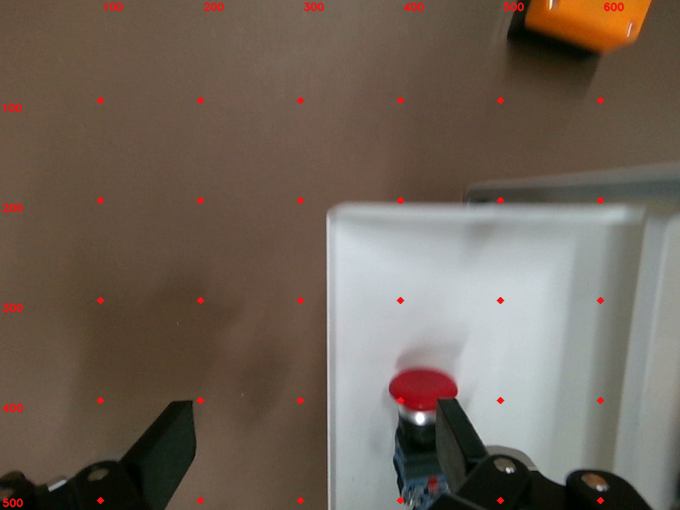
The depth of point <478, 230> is 0.229 m.
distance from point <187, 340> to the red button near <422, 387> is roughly 0.258 m
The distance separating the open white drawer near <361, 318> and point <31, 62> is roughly 0.356 m.
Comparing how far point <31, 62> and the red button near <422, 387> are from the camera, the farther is point <31, 62>.
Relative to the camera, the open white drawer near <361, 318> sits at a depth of 0.234 m.
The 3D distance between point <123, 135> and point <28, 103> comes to 0.082 m.
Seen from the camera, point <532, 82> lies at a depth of 0.368 m.
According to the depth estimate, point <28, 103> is 0.350 m from the camera.
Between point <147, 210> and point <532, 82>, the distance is 0.369 m.
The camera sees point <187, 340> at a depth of 0.397 m.
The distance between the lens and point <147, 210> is 0.373 m.
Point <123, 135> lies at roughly 0.359 m from the camera.
